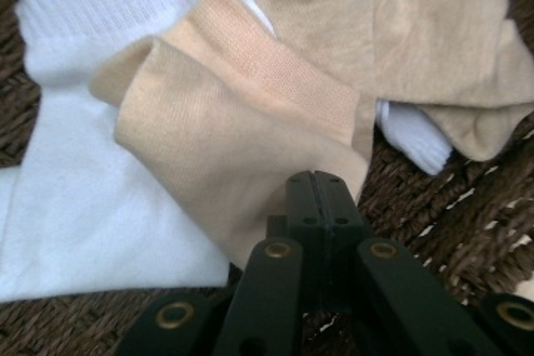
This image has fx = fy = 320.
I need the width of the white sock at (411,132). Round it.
2 cm.
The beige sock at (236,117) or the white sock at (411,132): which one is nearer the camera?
The beige sock.
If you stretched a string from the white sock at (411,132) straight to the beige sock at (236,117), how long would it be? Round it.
9 cm.
